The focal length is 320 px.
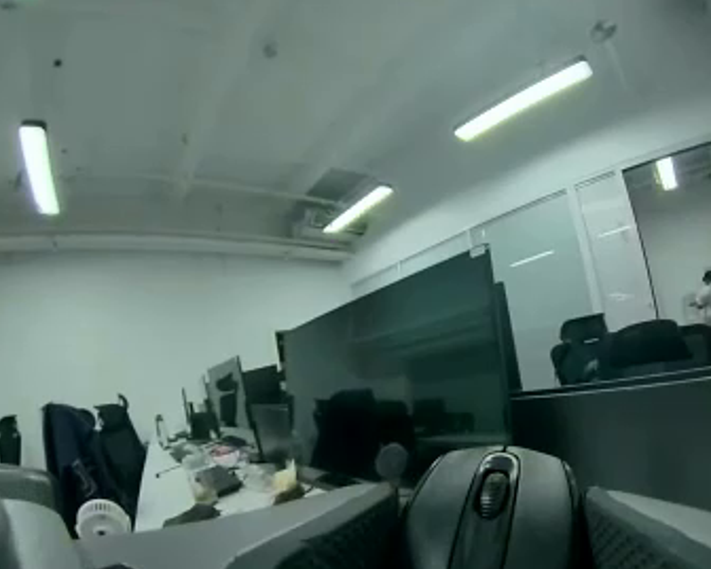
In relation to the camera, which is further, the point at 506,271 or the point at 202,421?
the point at 506,271

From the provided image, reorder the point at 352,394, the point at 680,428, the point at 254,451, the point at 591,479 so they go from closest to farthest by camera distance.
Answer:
the point at 680,428, the point at 591,479, the point at 352,394, the point at 254,451

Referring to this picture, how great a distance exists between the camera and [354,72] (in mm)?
3284

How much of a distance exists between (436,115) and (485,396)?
14.256 feet

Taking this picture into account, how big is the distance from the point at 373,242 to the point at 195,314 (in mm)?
2982

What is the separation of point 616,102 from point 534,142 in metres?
1.027

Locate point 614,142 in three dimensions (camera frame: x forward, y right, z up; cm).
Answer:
(241.0, 242.0, 156.8)

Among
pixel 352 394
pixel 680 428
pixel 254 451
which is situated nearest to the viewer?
pixel 680 428

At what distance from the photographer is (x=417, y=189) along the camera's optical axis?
188.35 inches

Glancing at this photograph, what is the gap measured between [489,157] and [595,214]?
161.8cm

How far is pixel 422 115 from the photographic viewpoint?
396.7 centimetres

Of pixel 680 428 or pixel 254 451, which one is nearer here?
pixel 680 428

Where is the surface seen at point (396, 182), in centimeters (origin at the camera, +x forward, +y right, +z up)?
(517.4, 59.5, 163.3)

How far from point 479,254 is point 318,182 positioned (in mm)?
5340

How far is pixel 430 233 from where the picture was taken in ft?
14.893

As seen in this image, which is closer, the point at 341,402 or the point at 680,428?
the point at 680,428

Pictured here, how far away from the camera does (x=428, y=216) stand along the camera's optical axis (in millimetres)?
4587

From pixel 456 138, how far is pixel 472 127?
4.990 feet

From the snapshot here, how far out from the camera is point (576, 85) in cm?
275.8

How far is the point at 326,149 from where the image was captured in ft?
14.520

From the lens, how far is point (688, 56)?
1715 mm

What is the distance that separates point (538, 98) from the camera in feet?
7.549

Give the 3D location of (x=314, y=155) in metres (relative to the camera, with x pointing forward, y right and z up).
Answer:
(4.647, -0.634, 1.784)
